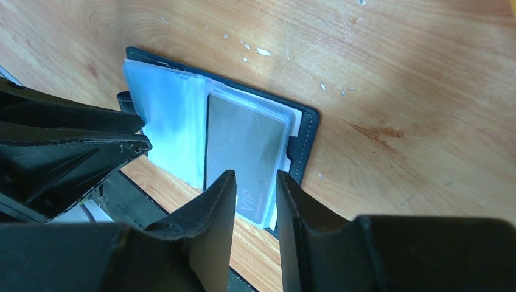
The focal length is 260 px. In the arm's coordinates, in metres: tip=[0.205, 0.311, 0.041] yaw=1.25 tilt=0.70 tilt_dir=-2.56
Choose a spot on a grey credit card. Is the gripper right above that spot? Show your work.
Grey credit card: at (244, 132)
Where the gripper would land: (266, 159)
Offset right in the image ≈ -0.016 m
Offset up in the image ≈ 0.015 m
Image right, in the arm's axes = (cos(yaw), sin(yaw)) = (cos(1.25), sin(1.25)) = (0.315, 0.949)
Image up, in the arm's axes = (-sin(yaw), cos(yaw)) = (-0.949, 0.315)
Move = offset right × image right + offset up × image up = -0.016 × (0.315, 0.949) + 0.015 × (-0.949, 0.315) = (-0.019, -0.010) m
Target = tip + move = (0.205, 0.311) + (-0.019, -0.010) = (0.186, 0.301) m
Length of the move = √((-0.019)² + (-0.010)²) = 0.021 m
Lined up (within 0.02 m)? 0.021 ≥ 0.02, so no
